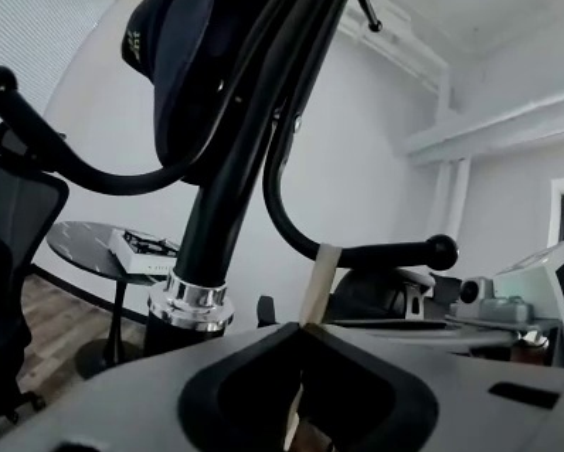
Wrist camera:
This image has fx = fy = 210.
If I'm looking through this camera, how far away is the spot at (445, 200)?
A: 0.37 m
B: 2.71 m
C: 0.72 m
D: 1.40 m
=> D: 1.40 m
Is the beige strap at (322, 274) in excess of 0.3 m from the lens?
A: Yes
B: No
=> B: No
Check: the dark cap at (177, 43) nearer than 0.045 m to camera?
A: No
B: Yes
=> A: No
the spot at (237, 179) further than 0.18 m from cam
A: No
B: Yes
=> A: No
